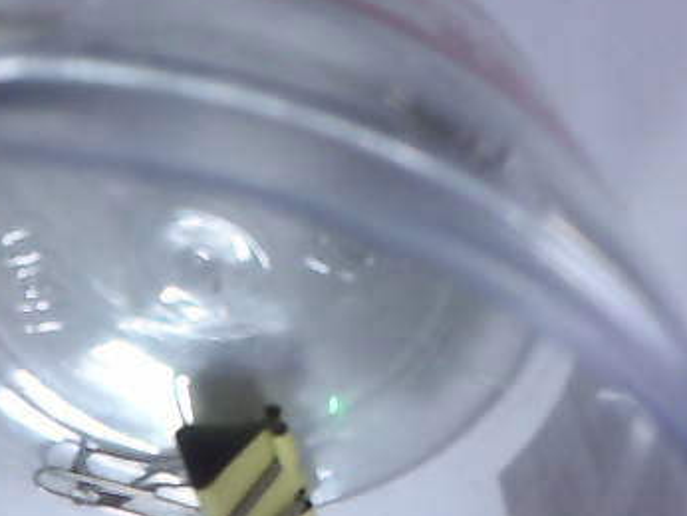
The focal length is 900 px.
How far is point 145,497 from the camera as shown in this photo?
0.160 meters

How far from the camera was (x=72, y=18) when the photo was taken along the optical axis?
0.108m

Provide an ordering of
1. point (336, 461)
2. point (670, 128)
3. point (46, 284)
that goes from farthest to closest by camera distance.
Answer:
point (336, 461)
point (46, 284)
point (670, 128)

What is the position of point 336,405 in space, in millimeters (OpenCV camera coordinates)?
(-1, 25, 153)

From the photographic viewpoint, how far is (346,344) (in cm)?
14.6

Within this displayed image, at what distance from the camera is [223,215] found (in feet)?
0.431

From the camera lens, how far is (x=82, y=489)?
16.1 centimetres

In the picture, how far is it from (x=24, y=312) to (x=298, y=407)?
0.048m

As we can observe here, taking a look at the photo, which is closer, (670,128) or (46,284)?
(670,128)

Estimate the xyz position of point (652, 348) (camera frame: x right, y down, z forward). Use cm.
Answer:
(4.7, 1.4, 14.6)

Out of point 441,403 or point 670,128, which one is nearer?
point 670,128

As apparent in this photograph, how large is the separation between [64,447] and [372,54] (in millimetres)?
90

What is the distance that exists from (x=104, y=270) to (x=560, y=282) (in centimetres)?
6.8

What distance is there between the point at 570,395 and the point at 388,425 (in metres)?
0.030

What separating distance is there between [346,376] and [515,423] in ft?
0.094

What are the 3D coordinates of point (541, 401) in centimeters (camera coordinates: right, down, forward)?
(3.1, 2.3, 15.0)

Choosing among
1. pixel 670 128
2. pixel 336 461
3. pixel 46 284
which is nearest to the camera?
pixel 670 128

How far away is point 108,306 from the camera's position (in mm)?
141

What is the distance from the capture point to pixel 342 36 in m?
0.113

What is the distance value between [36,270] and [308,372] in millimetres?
47

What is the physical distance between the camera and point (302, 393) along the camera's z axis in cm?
15.1

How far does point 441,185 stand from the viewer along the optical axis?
0.123 m

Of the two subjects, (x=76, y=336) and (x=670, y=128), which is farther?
(x=76, y=336)
